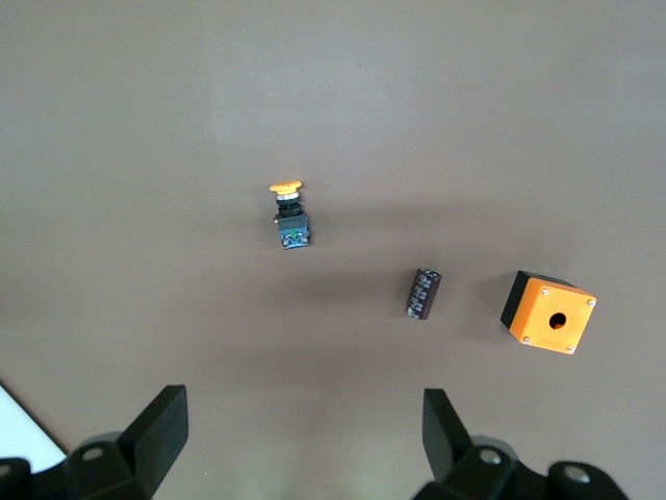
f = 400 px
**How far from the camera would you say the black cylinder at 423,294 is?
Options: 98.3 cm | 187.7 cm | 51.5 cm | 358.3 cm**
51.5 cm

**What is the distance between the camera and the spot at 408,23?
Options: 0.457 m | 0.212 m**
0.457 m

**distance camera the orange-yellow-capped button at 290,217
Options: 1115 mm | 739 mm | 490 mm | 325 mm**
490 mm

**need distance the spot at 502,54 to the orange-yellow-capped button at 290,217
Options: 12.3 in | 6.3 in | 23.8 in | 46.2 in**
12.3 in

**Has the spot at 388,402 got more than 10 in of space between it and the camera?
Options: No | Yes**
Yes

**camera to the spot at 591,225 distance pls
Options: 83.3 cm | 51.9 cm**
51.9 cm

